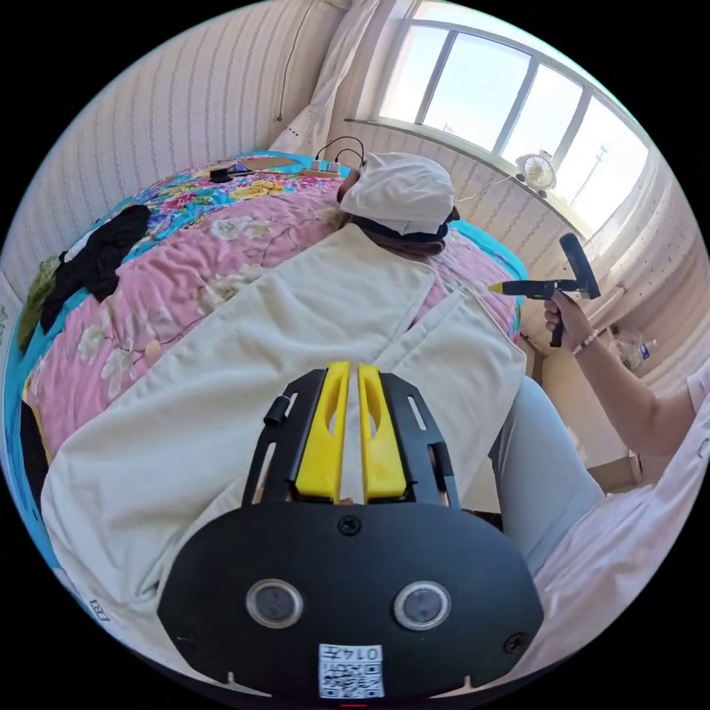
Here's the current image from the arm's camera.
> Estimate depth: the spot at x=497, y=375. Use a full sentence.
The spot at x=497, y=375 is at a depth of 38.8 centimeters.
> Say whether the spot at x=319, y=472 is located less than 4 centimeters from the camera that shot this. Write 1 for yes and 0 for no.
0
> Say which is more distant from the camera: the spot at x=437, y=368 or the spot at x=266, y=258. Use a full sentence.
Comparing the spot at x=437, y=368 with the spot at x=266, y=258, the object at greater depth is the spot at x=266, y=258.
